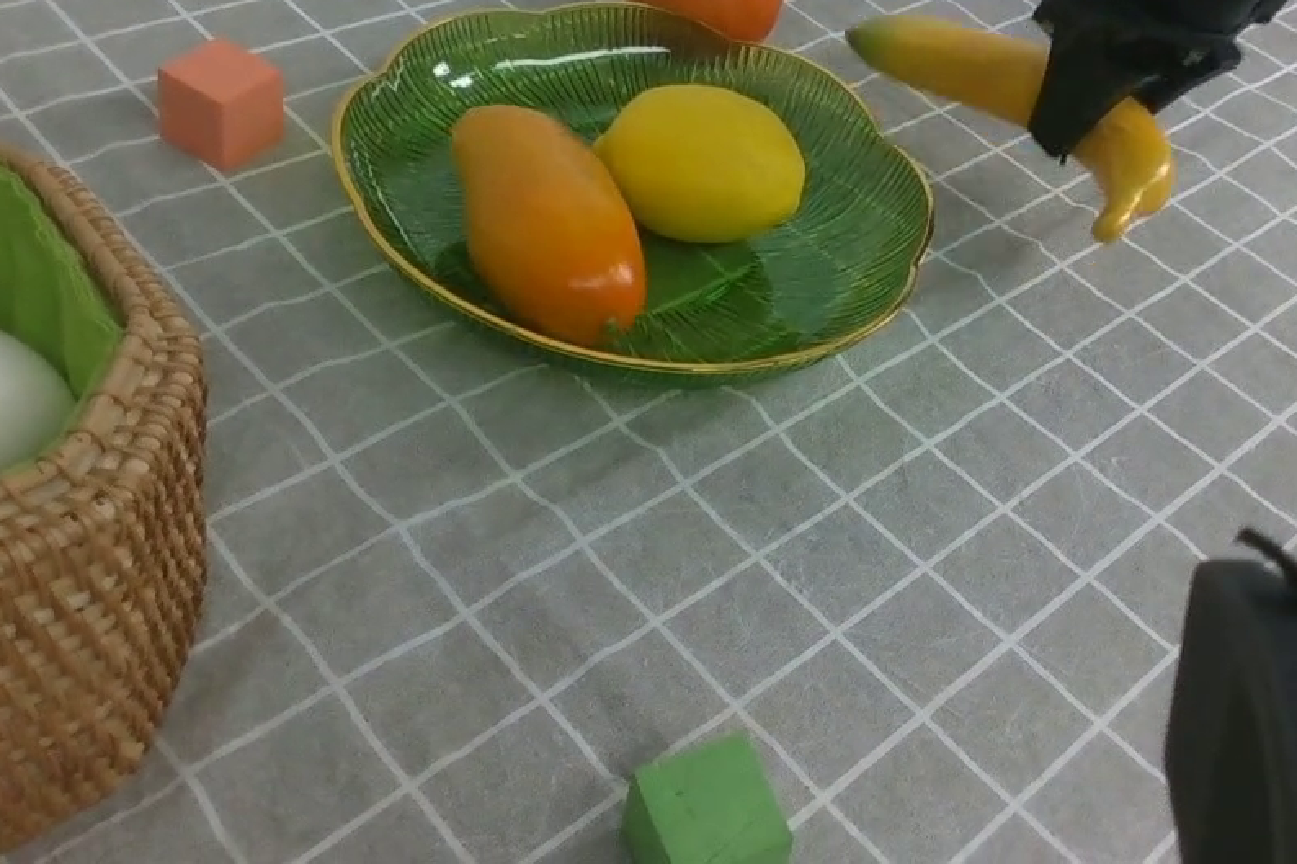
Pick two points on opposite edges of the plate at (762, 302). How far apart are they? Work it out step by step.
Physical size ~ 25.6 cm
Opposite edges: (343, 98), (911, 285)
Apparent size = sqrt((911 - 343)**2 + (285 - 98)**2) = 598 px
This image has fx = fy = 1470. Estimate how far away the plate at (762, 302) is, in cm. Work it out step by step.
Depth = focal length * physical size / apparent size = 1470 * 25.6 / 598 = 62.9 cm
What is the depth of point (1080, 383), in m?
0.661
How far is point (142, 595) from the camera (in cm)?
38.0
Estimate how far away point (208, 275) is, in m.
0.594
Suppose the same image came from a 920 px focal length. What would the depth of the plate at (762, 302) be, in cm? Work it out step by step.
Depth = focal length * physical size / apparent size = 920 * 25.6 / 598 = 39.4 cm
